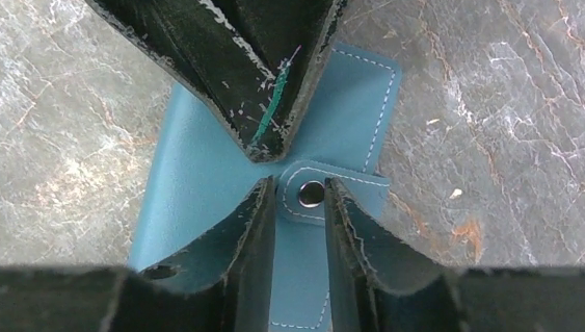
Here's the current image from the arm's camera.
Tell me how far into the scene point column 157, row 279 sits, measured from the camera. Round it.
Maybe 7 centimeters.
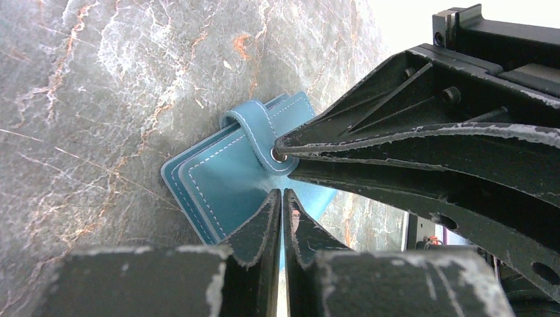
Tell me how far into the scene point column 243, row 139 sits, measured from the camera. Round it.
Maybe 14 centimeters.
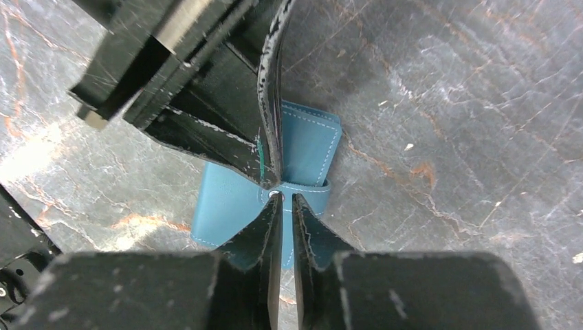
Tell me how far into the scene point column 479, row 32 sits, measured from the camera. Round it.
Maybe 17 centimeters.
